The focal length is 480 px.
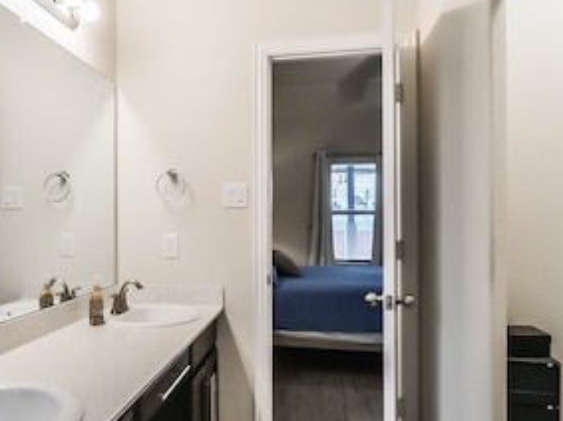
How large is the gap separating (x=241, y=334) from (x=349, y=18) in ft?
5.30

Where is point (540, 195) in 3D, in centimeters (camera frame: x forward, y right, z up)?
(234, 110, 6)

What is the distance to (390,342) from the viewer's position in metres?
1.78

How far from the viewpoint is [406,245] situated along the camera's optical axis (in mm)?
2391

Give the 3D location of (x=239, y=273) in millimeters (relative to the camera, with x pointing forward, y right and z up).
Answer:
(2379, -232, -313)

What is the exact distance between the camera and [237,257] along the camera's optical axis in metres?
2.38

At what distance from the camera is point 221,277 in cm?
238

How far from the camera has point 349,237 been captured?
5863 millimetres

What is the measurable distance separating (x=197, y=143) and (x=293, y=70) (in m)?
2.62

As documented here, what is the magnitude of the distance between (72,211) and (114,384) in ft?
3.35

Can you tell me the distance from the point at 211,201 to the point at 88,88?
0.81 metres

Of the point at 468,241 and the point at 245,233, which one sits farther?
the point at 245,233

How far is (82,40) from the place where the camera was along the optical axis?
2.06m

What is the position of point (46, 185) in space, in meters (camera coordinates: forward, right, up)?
(1.84, -0.98, 0.10)

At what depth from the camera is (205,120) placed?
7.84 ft

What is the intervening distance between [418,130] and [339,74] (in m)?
2.69

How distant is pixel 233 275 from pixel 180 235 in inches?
13.4

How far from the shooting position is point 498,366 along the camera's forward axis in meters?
1.85

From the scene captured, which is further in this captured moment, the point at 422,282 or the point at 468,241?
the point at 422,282

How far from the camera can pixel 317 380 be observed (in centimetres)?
362

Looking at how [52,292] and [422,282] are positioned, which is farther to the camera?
[422,282]
